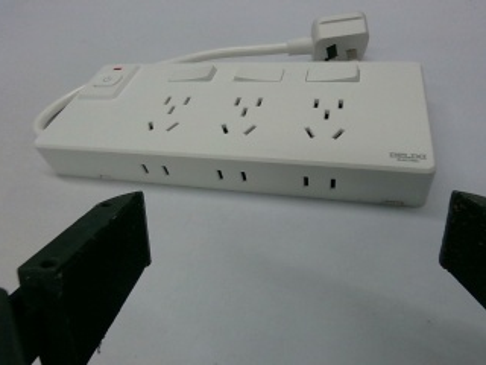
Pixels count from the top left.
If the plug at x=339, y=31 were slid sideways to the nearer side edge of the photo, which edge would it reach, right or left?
Right.
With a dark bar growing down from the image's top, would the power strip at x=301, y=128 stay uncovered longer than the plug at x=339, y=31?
Yes.
